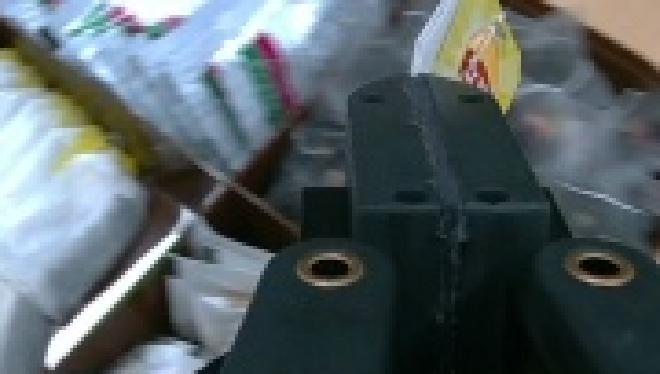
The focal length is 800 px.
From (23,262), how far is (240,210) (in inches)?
2.96

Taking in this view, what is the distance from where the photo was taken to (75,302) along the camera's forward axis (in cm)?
27.4

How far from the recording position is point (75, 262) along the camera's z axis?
0.904 feet

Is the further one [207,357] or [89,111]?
[89,111]

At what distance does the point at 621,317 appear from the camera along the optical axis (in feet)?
0.23

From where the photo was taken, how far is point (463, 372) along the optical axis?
0.298ft

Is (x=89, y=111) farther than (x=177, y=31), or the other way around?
(x=89, y=111)

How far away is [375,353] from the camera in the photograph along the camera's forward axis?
0.219ft

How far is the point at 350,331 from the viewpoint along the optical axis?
0.07 meters

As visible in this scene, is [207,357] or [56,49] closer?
[207,357]

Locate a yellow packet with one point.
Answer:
(471,34)

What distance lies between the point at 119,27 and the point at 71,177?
5.7 centimetres

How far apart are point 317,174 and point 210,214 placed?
0.04 meters

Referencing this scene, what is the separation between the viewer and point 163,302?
264mm

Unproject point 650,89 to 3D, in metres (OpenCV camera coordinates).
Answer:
(0.114, -0.035, 0.278)

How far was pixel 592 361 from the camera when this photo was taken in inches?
2.59

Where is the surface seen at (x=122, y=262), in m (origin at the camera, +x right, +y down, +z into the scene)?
(-0.072, 0.026, 0.281)
